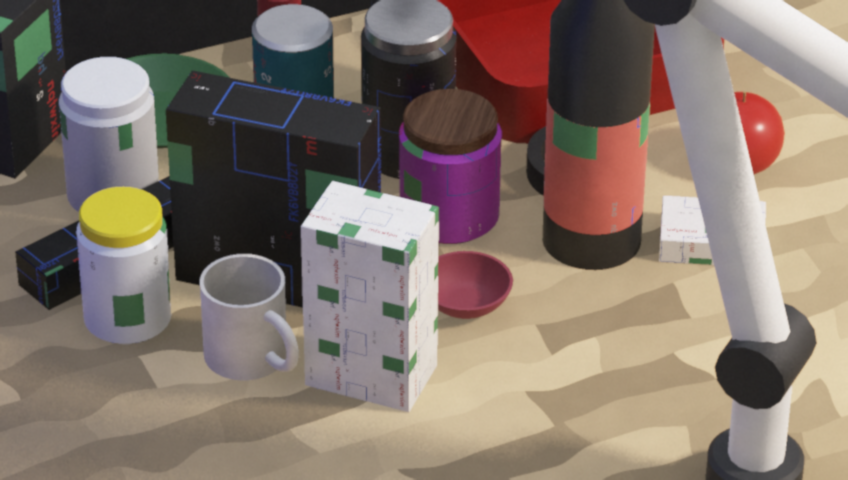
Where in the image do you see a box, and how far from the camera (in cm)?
[259,169], 255.4 cm

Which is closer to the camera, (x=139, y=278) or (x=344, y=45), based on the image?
(x=139, y=278)

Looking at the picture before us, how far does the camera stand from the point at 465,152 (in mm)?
2641

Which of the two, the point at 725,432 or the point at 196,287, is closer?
the point at 725,432

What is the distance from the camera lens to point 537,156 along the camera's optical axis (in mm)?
2766

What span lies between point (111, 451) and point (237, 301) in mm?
185

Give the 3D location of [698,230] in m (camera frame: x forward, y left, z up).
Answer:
(2.680, -0.241, 0.008)

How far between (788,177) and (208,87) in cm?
56.0

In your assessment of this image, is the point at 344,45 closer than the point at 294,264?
No

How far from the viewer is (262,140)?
2.53m

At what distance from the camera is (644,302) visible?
2.64 m

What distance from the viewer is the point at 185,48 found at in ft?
10.75

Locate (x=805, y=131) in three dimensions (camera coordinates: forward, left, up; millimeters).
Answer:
(2839, -355, 101)

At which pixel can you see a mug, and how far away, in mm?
[246, 318], 2517 mm

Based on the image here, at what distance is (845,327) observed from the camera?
2.62 meters

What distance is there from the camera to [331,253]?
2453 mm

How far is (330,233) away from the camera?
244.1 centimetres

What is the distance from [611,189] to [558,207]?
0.05 meters

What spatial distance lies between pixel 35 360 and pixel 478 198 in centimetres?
41.2
